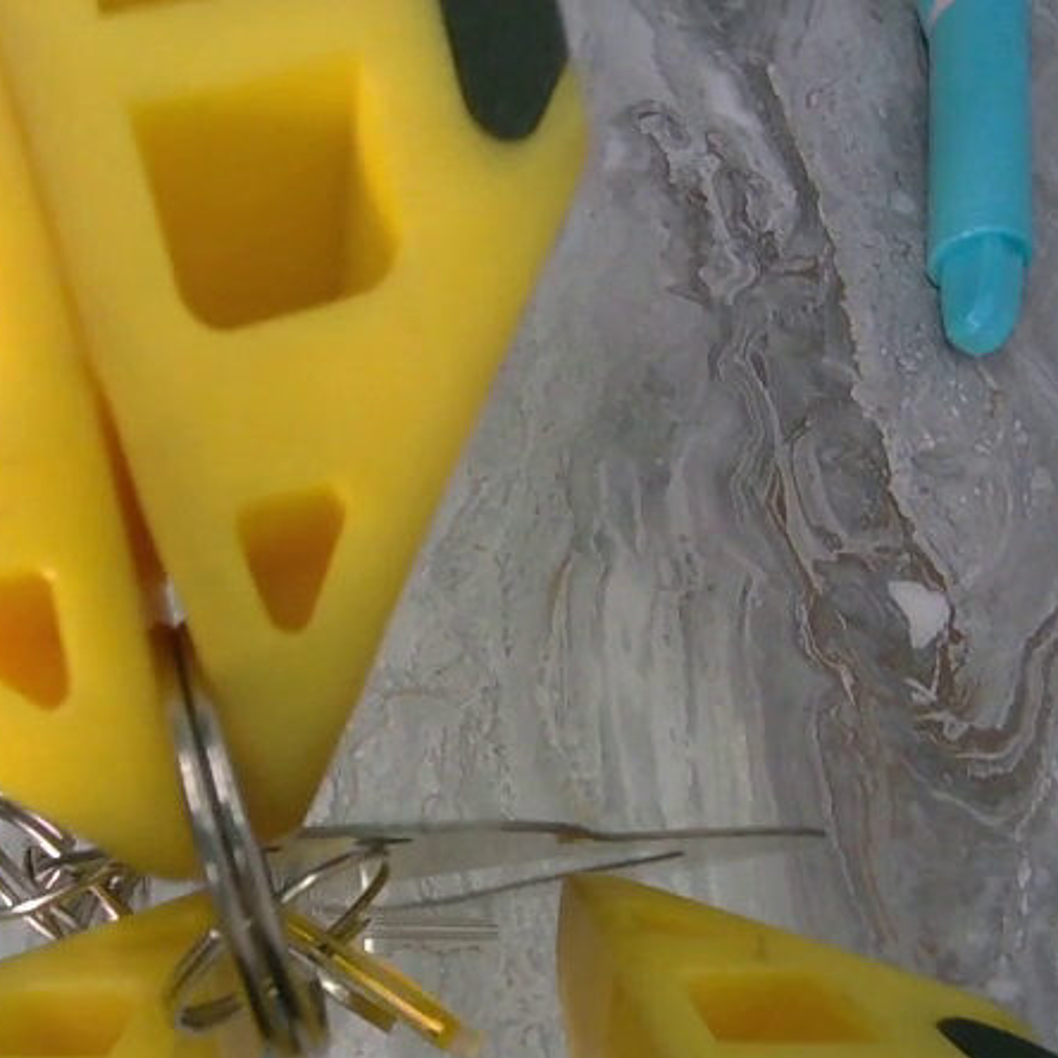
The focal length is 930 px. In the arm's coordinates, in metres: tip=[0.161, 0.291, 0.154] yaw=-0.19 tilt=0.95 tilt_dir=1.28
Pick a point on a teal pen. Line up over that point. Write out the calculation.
Teal pen: at (978, 36)
Where the gripper would land: (332, 1011)
Error right in the image ≈ 0.239 m
Error up in the image ≈ 0.339 m
Image right, in the arm's axes = (cos(yaw), sin(yaw)) = (cos(-0.19), sin(-0.19)) = (0.982, -0.189)
Image up, in the arm's axes = (-sin(yaw), cos(yaw)) = (0.189, 0.982)
Move = error right · image right + error up · image up = 0.239 · (0.982, -0.189) + 0.339 · (0.189, 0.982) = (0.299, 0.288) m
Target = tip + move = (0.161, 0.291) + (0.299, 0.288) = (0.460, 0.579) m
Distance to move = √(0.299² + 0.288²) = 0.415 m
Lined up to begin with (within 0.02 m)? 0.415 ≥ 0.02, so no
